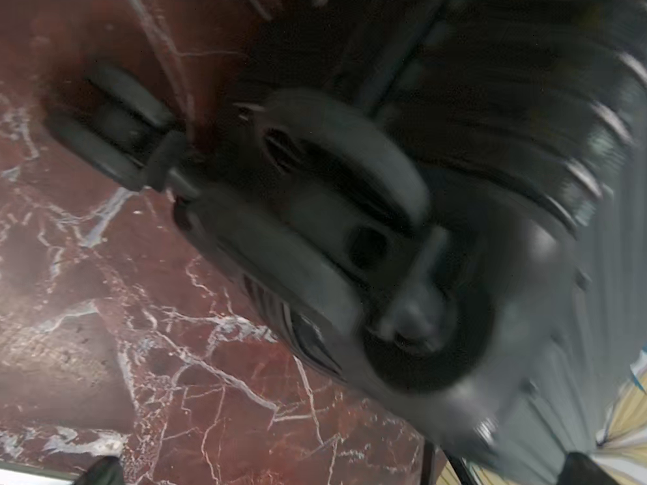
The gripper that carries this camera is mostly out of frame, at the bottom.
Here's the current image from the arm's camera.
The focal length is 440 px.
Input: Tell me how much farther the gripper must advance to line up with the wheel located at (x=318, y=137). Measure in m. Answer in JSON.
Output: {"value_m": 0.04}
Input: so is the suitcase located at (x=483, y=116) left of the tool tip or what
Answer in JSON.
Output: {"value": false}
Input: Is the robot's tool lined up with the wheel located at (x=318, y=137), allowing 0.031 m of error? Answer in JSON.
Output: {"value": false}
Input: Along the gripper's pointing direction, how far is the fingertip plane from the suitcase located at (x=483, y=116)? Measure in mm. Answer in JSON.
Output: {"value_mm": 87}
